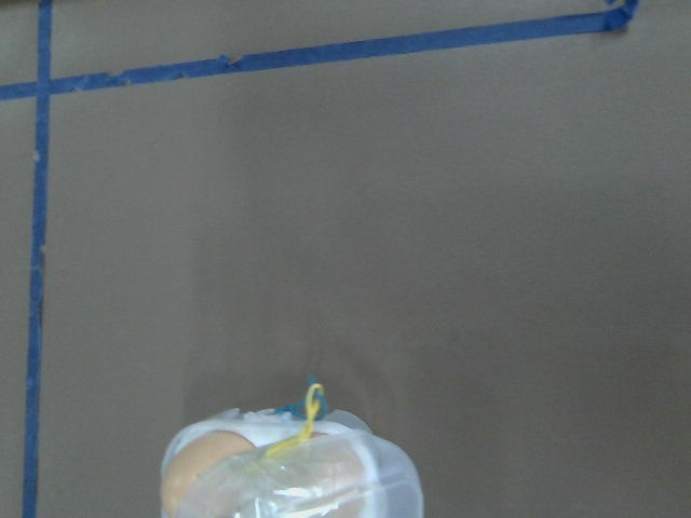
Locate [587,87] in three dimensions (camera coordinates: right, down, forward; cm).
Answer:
(12.2, -8.6, 25.2)

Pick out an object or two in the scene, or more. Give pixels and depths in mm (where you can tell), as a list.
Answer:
- yellowish thread (308, 428)
- egg (197, 472): 228 mm
- lid (325, 481)

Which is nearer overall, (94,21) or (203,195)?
(203,195)

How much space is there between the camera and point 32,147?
1.056ft

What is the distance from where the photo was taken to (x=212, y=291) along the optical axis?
0.289 m

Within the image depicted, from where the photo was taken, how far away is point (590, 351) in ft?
0.803

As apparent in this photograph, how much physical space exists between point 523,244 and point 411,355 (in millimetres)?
81

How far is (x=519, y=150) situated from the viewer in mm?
257

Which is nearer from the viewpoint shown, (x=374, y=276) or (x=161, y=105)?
(x=374, y=276)

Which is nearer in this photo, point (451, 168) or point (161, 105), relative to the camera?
point (451, 168)

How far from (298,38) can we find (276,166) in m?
0.075

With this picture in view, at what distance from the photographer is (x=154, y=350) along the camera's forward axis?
0.295m

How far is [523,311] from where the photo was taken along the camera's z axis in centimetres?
25.3

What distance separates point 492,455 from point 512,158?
0.499ft

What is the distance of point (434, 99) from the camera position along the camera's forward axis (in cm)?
26.8

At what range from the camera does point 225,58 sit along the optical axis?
0.972ft

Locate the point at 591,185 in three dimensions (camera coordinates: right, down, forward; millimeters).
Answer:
(122, -36, 249)

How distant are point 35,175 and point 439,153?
256mm
